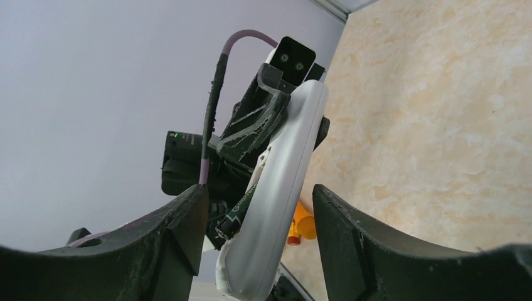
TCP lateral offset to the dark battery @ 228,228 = 0.016 m left
